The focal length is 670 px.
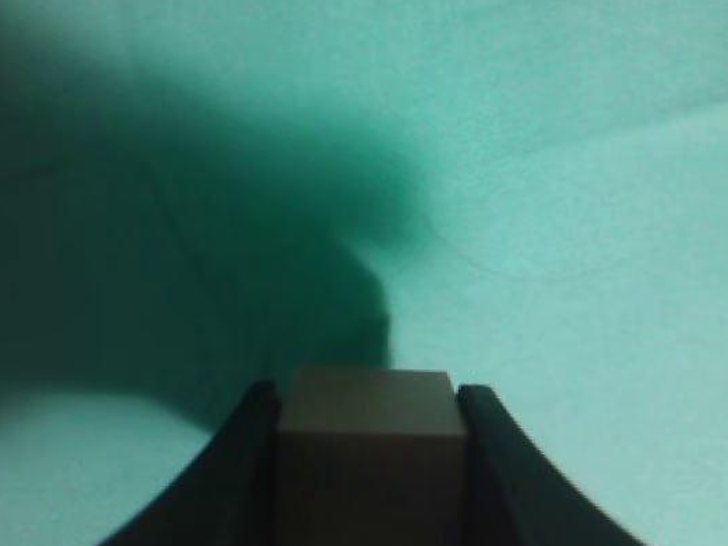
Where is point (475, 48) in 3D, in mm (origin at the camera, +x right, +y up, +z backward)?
(23, 47, -137)

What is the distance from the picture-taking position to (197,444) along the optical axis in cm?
14.6

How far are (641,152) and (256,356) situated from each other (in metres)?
0.095

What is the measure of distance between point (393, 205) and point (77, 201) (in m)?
0.063

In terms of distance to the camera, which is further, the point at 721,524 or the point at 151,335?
the point at 721,524

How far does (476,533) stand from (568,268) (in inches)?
2.92

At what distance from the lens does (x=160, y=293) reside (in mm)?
138

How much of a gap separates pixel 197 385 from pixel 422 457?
0.200 ft

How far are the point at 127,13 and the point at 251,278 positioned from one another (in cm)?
5.6

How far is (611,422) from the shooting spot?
0.533 feet

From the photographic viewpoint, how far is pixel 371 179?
139 millimetres

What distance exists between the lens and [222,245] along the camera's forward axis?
13.8 centimetres

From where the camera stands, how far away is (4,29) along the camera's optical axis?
124 mm

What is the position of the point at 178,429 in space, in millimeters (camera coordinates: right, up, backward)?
(-39, -33, -145)

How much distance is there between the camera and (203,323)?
0.140 meters

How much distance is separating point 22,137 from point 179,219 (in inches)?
1.28

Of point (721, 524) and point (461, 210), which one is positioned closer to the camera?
point (461, 210)

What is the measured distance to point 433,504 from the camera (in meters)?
0.102

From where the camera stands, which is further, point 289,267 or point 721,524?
point 721,524

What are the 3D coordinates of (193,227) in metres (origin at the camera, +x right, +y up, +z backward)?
(-0.034, 0.009, -0.136)

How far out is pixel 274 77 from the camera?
0.132 meters
